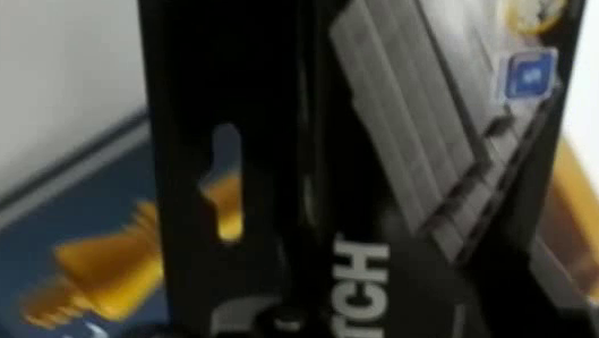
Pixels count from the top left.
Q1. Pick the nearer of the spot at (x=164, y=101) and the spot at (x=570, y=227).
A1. spot at (x=164, y=101)

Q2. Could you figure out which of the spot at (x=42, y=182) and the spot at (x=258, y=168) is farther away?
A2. spot at (x=42, y=182)

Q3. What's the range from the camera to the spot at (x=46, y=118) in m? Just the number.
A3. 0.34

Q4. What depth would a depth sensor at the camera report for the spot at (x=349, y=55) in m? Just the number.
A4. 0.12

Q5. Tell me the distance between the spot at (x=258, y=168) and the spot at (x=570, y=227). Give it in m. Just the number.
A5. 0.18

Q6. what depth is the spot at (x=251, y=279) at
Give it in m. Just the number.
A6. 0.17

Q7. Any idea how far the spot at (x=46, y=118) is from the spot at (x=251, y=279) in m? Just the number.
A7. 0.19

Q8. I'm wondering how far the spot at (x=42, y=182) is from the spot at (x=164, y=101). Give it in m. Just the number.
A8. 0.21

